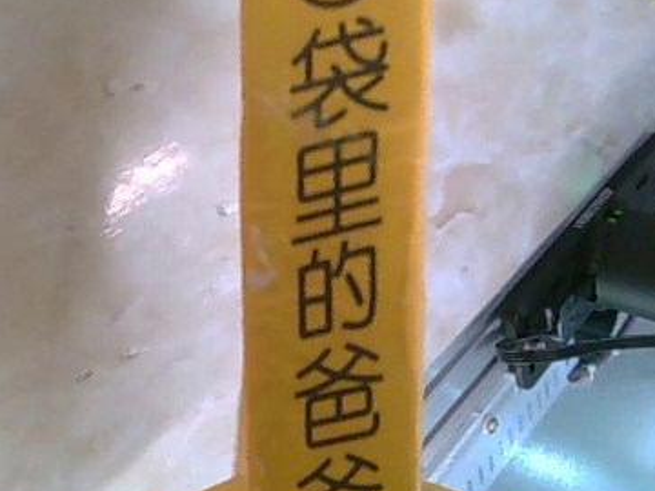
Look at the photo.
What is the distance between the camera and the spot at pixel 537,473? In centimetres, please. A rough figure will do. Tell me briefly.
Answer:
The range from the camera to the spot at pixel 537,473 is 49 centimetres.
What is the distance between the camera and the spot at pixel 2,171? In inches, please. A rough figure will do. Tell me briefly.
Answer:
Along the camera's viewing axis, the spot at pixel 2,171 is 7 inches out.
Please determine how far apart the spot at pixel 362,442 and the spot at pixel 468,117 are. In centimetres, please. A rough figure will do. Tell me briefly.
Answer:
Between the spot at pixel 362,442 and the spot at pixel 468,117, the distance is 28 centimetres.
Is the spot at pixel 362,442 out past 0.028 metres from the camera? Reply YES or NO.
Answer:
YES.
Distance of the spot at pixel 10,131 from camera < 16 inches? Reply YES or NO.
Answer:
YES.
